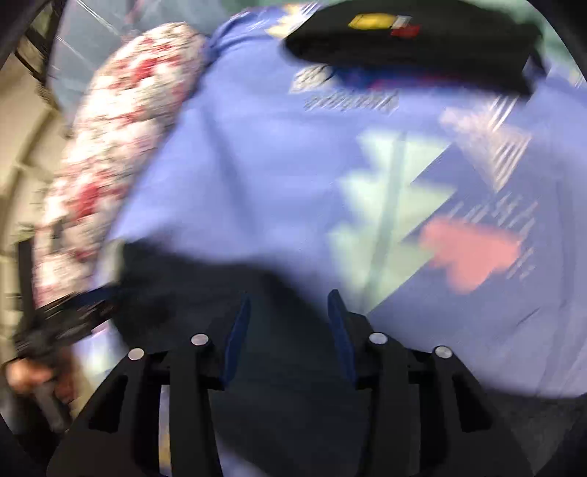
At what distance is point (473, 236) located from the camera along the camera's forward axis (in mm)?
142

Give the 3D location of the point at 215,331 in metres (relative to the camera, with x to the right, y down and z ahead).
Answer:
(-0.031, 0.038, 0.085)

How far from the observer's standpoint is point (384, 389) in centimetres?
5.3

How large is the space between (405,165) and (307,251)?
0.403 ft

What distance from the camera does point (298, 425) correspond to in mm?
147

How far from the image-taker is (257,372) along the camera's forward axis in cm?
17.8

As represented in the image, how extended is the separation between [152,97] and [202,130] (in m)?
0.17

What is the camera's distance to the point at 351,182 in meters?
0.20

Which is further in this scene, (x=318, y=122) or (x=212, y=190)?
(x=212, y=190)

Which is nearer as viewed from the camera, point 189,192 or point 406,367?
point 406,367

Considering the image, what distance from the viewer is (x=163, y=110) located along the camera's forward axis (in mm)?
355

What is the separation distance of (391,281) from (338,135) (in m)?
0.15

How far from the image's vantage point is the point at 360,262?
17.6 cm

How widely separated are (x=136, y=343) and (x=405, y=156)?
39.3cm

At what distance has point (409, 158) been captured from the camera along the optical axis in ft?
0.60

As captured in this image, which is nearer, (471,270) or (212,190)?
(471,270)

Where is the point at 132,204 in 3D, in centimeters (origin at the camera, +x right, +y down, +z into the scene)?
(-31.0, -7.1, 36.3)

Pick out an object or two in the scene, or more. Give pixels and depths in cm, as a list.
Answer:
- pants [206, 294]: 22.5 cm
